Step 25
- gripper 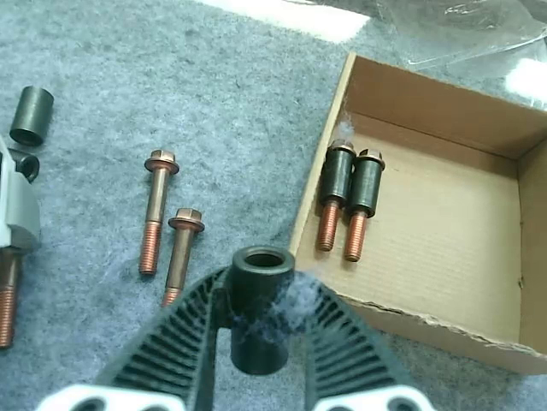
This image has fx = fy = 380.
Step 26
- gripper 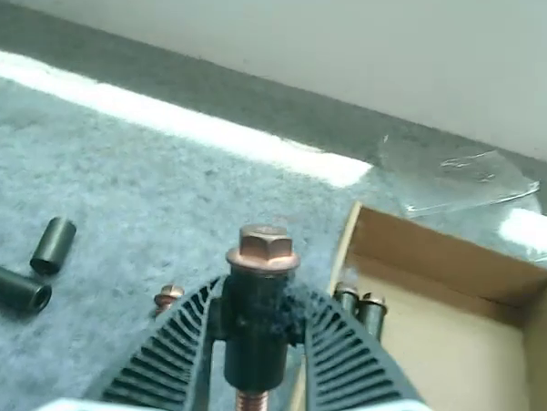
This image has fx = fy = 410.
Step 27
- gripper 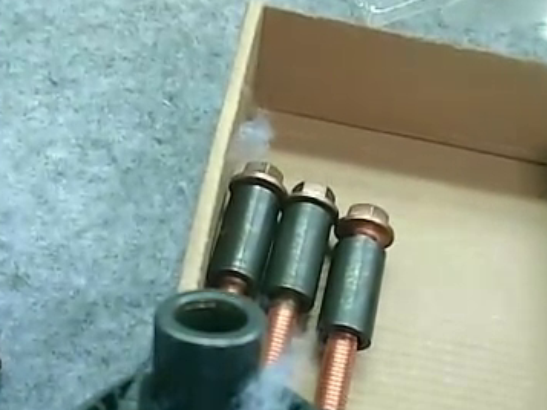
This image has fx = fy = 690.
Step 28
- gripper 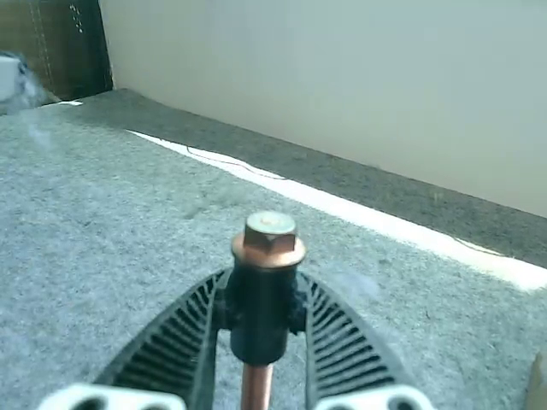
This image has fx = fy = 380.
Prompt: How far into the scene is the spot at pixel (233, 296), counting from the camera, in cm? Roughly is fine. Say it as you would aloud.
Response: Eleven centimetres

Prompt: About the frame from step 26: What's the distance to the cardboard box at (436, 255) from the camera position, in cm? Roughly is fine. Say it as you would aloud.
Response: Twenty-nine centimetres

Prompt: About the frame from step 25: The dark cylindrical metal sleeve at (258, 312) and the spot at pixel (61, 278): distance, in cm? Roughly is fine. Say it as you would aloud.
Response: Fifteen centimetres

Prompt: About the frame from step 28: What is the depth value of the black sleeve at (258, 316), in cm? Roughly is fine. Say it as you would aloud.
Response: Eleven centimetres

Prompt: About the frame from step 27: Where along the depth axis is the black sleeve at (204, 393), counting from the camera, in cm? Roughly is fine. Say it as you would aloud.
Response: Ten centimetres

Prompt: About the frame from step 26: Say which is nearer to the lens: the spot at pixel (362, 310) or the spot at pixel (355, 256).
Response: The spot at pixel (362, 310)

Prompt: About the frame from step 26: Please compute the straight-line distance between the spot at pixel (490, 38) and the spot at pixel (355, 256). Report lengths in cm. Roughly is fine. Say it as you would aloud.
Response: Twenty-five centimetres

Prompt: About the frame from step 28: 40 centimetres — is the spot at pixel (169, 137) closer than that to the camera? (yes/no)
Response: No

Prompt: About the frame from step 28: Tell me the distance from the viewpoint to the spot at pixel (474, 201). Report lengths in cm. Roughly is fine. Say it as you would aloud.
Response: Forty-four centimetres

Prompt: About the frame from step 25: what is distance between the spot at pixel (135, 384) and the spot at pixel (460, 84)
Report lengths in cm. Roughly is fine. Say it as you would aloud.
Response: Thirty-three centimetres

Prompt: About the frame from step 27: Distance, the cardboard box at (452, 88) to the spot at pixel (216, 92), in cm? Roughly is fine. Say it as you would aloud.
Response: Nine centimetres

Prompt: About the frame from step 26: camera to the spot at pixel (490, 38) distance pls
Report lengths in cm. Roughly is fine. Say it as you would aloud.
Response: Thirty-nine centimetres

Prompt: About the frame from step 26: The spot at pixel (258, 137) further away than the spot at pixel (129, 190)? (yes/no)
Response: Yes

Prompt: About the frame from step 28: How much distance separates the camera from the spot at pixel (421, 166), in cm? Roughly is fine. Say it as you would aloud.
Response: Forty-seven centimetres

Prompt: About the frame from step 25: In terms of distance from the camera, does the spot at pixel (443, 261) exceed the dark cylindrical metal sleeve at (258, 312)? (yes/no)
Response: Yes

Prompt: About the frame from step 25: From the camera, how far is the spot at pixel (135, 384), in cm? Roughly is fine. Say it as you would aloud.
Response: Eight centimetres

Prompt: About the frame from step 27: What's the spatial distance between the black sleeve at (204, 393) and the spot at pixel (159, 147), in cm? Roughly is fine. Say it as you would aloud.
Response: Seventeen centimetres

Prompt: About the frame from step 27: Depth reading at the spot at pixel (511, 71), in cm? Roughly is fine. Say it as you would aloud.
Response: Twenty-five centimetres

